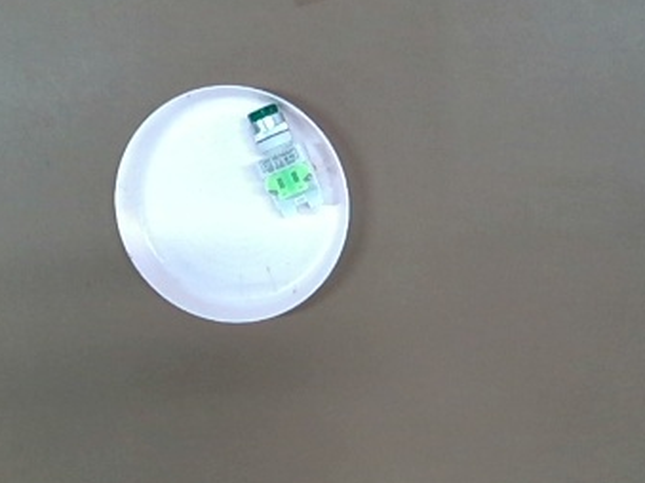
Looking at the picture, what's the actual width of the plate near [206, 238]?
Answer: approx. 18.4 cm
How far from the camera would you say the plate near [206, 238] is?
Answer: approx. 59.1 cm
